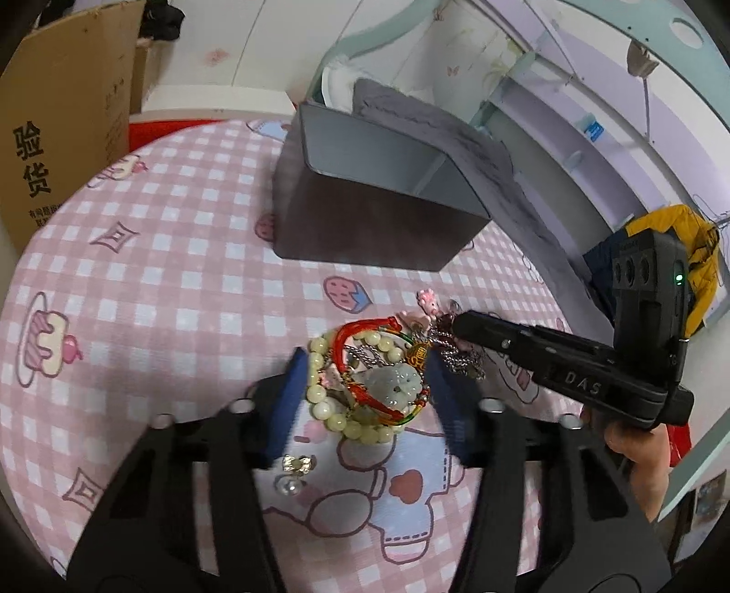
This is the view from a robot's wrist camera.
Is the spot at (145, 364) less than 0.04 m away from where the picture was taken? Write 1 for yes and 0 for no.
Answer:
0
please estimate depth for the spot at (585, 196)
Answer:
1.136 m
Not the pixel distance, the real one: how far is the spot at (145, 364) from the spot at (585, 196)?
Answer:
1.720 m
